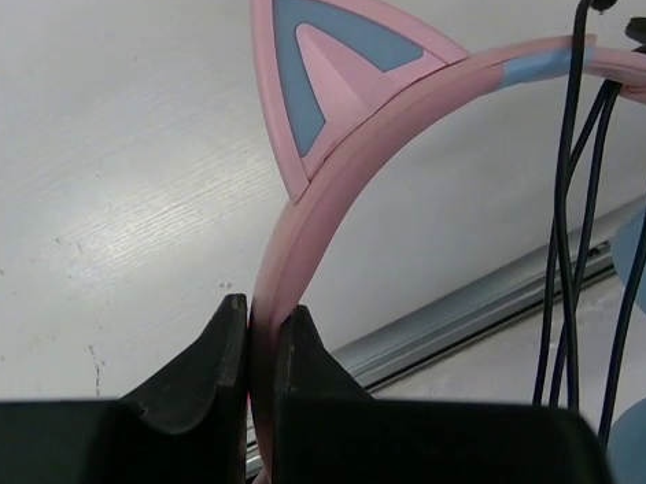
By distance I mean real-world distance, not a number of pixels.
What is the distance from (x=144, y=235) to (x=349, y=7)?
0.316 m

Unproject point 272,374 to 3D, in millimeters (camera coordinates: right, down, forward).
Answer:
(-11, 29, 115)

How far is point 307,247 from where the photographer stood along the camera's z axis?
12.2cm

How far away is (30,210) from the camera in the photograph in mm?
396

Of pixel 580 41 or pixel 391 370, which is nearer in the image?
pixel 580 41

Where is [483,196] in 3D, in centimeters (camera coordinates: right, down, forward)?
(11.8, -3.4, 40.8)

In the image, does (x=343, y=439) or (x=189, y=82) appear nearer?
(x=343, y=439)

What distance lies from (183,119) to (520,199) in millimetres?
257

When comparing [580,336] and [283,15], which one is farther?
[580,336]

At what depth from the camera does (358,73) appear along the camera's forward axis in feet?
0.402

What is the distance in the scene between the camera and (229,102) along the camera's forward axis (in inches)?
15.51

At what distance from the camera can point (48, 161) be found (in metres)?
0.393

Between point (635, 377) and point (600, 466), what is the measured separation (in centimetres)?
45.9

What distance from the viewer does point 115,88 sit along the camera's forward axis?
15.34 inches

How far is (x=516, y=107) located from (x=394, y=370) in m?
0.216

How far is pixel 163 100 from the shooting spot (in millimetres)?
392

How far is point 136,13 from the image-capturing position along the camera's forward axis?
385 millimetres

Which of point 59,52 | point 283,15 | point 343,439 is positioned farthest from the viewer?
point 59,52

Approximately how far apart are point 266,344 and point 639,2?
0.414m

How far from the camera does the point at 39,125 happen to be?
0.390 m

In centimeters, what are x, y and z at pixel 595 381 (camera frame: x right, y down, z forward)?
(20.9, 10.8, 42.3)

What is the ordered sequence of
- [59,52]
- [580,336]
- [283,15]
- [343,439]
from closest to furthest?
1. [343,439]
2. [283,15]
3. [59,52]
4. [580,336]

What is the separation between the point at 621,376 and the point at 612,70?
0.356 metres
